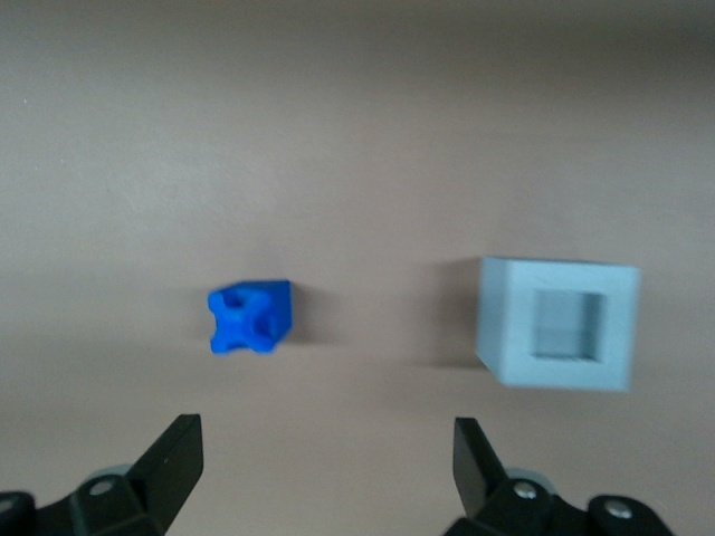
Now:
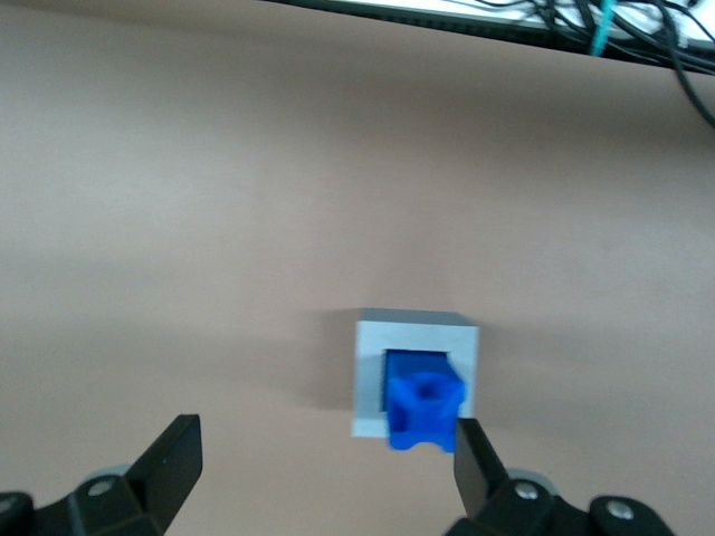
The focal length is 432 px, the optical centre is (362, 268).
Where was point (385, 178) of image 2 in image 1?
[492, 115]
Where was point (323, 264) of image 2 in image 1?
[433, 213]
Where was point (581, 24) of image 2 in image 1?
out of view
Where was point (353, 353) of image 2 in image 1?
[471, 304]
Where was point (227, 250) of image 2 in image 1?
[331, 208]
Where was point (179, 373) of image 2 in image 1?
[291, 341]
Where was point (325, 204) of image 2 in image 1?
[431, 150]
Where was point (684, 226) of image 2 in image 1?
out of view
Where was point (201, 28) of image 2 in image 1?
out of view
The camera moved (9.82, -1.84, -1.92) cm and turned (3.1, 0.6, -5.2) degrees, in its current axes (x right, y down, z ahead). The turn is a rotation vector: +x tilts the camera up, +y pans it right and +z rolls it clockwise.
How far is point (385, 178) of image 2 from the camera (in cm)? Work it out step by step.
Match in image 1: (492, 115)
Lens distortion: small
With the camera's turn undone = (492, 115) rotated by (-3.1, -0.6, 5.2) degrees = (497, 153)
Parallax in x = 497 - 385 = 112 px
Pixels from centre = 497 - 362 = 135 px
Depth = (focal length × move right - pixels from centre × move ahead) / parallax = (432 × 9.82 - 135 × (-1.92)) / 112 = (4242.24 - (-259.2)) / 112 = 4501.44 / 112 = 40.2 cm
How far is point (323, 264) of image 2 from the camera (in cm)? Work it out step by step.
Match in image 1: (433, 213)
Lens distortion: small
With the camera's turn undone = (433, 213) rotated by (-3.1, -0.6, 5.2) degrees = (432, 243)
Parallax in x = 432 - 323 = 109 px
Pixels from centre = 432 - 362 = 70 px
Depth = (focal length × move right - pixels from centre × move ahead) / parallax = (432 × 9.82 - 70 × (-1.92)) / 109 = (4242.24 - (-134.4)) / 109 = 4376.64 / 109 = 40.2 cm
